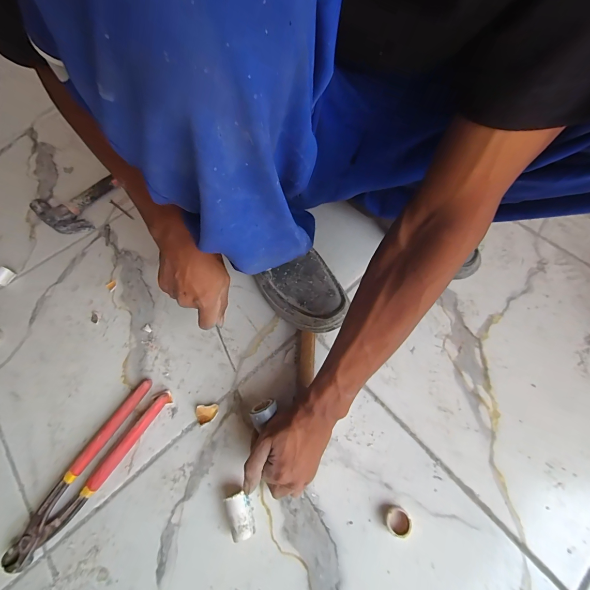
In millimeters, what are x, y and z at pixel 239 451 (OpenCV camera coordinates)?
(-71, 198, 379)

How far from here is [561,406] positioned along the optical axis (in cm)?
39.2

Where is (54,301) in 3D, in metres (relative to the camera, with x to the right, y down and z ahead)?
(-0.390, 0.010, 0.480)

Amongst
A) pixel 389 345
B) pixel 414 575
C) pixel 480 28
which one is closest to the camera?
pixel 480 28

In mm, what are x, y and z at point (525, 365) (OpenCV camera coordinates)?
(321, 98, 418)

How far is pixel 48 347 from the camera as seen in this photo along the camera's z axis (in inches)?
17.65

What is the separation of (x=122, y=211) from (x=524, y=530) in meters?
0.754

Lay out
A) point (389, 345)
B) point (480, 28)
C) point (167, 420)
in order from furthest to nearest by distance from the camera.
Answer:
point (167, 420) > point (389, 345) > point (480, 28)

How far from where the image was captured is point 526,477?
35.5 centimetres

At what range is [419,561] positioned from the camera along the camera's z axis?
325 millimetres

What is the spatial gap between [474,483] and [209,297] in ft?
1.245

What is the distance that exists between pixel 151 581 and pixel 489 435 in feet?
1.390

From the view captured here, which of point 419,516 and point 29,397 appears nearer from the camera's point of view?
point 419,516

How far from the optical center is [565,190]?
236 millimetres

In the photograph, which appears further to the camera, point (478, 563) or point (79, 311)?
point (79, 311)

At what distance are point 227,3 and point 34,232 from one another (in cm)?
64.9

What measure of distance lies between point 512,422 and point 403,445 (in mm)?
144

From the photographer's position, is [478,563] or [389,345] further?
[478,563]

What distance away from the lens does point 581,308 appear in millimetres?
446

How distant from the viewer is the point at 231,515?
328 mm

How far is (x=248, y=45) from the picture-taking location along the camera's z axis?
0.098m

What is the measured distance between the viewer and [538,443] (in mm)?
370

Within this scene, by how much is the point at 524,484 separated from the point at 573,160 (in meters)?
0.354
